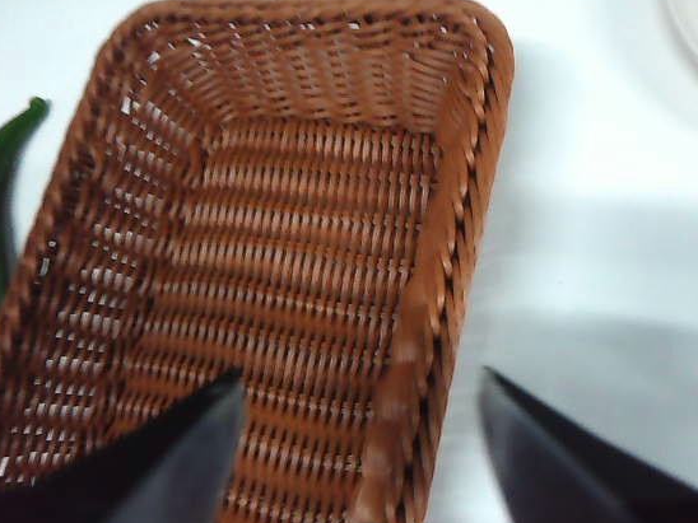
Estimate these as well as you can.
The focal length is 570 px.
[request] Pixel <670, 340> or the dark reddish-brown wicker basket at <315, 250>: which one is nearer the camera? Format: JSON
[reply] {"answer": "pixel <670, 340>"}
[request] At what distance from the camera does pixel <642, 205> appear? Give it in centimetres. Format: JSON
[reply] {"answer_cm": 24.8}
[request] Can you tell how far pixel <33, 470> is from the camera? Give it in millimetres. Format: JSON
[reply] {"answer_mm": 246}
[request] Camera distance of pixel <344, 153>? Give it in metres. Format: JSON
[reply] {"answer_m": 0.284}
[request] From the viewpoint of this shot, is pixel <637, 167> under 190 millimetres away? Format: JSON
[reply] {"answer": false}
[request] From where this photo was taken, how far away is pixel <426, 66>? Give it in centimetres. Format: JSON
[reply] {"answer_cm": 24.3}
